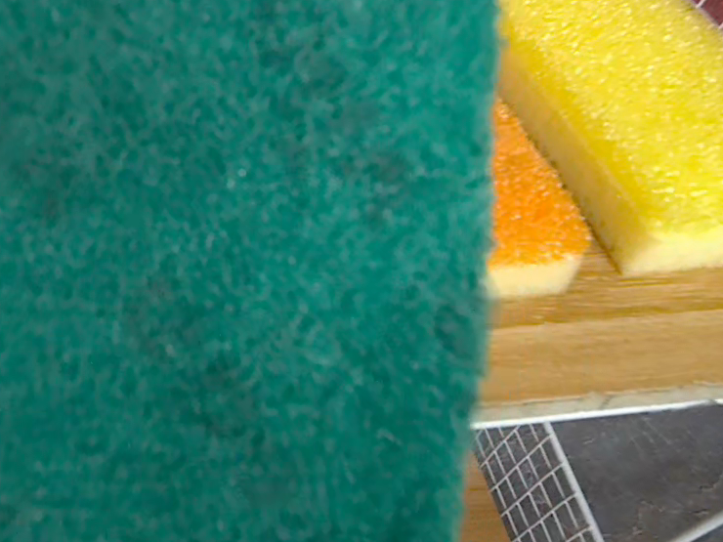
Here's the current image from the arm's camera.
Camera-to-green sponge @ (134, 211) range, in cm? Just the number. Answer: 5.9
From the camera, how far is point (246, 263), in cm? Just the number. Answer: 6.4
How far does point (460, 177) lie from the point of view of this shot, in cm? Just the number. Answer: 6.7
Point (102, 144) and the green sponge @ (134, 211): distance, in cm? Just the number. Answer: 0.7
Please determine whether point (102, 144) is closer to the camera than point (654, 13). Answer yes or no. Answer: yes
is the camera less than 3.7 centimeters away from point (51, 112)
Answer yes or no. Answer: no
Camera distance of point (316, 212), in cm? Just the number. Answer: 6.4
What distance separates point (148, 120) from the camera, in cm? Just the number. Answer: 5.7
